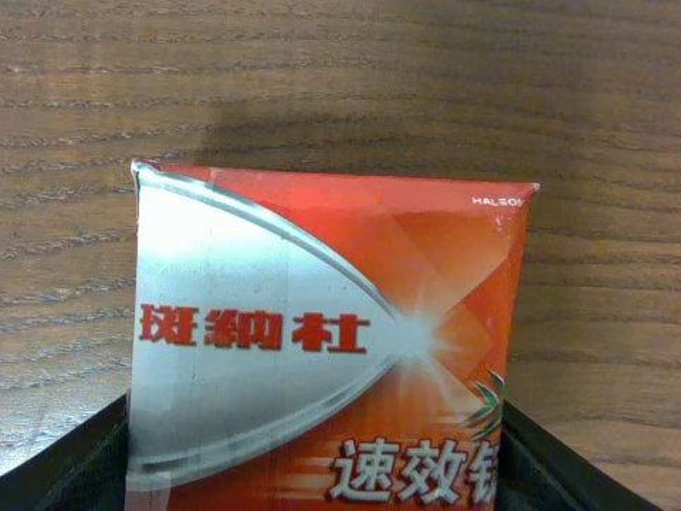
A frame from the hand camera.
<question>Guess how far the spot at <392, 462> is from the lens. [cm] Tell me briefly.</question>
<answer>From the viewpoint of this photo, the spot at <392, 462> is 7.4 cm away.</answer>
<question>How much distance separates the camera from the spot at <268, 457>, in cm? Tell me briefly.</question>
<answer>The camera sees the spot at <268, 457> at a depth of 7.2 cm.</answer>
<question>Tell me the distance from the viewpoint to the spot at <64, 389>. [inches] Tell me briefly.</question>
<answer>The spot at <64, 389> lies at roughly 3.9 in from the camera.</answer>
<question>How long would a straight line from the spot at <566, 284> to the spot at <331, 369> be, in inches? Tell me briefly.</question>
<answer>Measured in 3D, the distance from the spot at <566, 284> to the spot at <331, 369> is 3.0 in.</answer>
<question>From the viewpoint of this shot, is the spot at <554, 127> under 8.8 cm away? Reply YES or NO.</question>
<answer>NO</answer>
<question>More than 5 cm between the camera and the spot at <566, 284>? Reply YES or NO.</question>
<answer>YES</answer>
